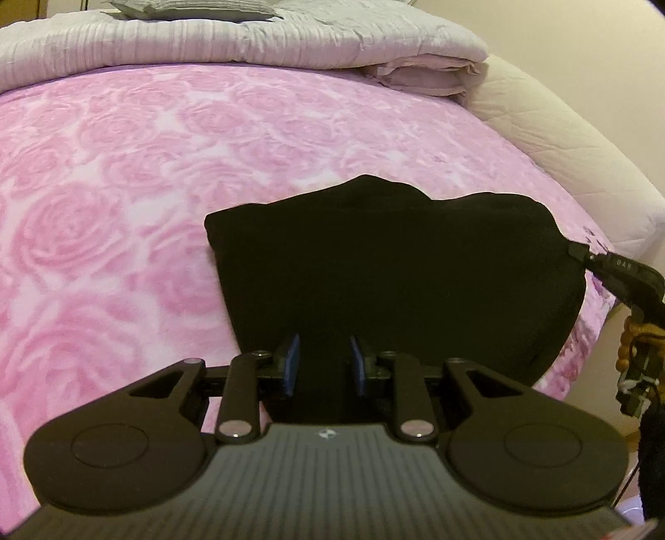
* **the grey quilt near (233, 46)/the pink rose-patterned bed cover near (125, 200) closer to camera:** The pink rose-patterned bed cover
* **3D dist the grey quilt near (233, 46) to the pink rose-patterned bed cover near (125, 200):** 52.9 cm
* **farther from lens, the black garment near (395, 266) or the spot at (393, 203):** The spot at (393, 203)
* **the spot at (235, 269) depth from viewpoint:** 20.0 cm
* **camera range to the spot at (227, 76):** 51.4 cm
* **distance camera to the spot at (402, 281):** 22.9 cm
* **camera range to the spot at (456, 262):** 25.7 cm
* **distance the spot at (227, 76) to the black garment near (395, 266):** 53.7 cm
